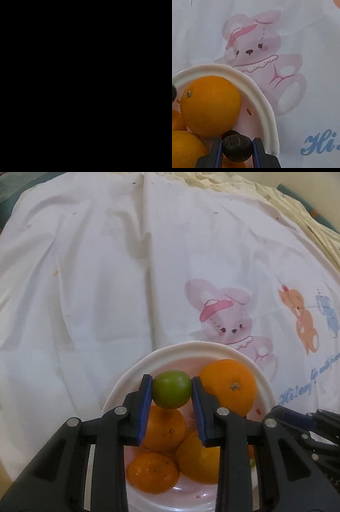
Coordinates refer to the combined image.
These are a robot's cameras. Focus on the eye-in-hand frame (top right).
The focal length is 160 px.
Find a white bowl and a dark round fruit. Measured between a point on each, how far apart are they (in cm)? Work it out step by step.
White bowl: at (264, 102), depth ≈ 14.2 cm
Dark round fruit: at (237, 147), depth ≈ 11.0 cm
Offset in the image plane ≈ 4.0 cm
Depth offset = 14.2 - 11.0 = 3.2 cm
Total distance = sqrt(offset in the image plane^2 + depth offset^2) = sqrt(4.0^2 + 3.2^2) = 5.1 cm
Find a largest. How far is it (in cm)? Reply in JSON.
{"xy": [210, 105], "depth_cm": 13.9}
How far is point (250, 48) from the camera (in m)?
0.18
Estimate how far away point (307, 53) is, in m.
0.14
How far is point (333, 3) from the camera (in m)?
0.14
